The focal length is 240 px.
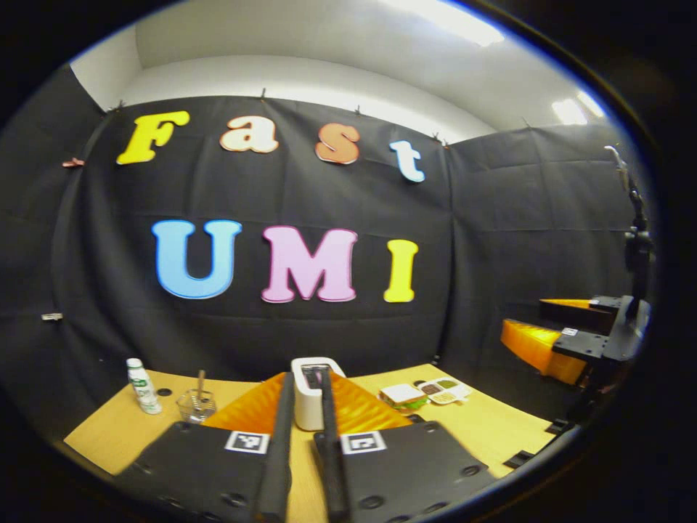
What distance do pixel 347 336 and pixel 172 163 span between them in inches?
40.06

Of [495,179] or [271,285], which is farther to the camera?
[495,179]

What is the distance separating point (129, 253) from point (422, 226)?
1215 mm

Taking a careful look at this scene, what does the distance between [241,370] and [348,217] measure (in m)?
0.788

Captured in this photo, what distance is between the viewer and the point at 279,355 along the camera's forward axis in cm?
76.8

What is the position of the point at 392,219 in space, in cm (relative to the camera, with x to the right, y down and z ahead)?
(19.2, -20.5, 97.3)

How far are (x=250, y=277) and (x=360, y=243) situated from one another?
443 millimetres

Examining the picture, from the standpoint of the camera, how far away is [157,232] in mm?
597

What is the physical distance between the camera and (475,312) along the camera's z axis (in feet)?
3.216

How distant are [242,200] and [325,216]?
0.317 meters

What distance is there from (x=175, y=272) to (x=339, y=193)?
27.49 inches

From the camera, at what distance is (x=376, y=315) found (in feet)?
3.021

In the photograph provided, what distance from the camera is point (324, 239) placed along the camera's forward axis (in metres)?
0.863

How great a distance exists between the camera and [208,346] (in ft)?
2.188

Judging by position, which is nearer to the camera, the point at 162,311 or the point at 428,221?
the point at 162,311

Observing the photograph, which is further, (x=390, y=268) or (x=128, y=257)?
(x=390, y=268)

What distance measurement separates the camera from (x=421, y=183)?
105.5 centimetres

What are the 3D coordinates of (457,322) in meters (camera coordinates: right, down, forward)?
(0.544, 0.330, 1.020)

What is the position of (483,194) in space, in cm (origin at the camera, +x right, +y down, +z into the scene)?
(72.7, -39.2, 102.8)

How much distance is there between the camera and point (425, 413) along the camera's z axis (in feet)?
1.657

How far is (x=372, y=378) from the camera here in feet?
2.419
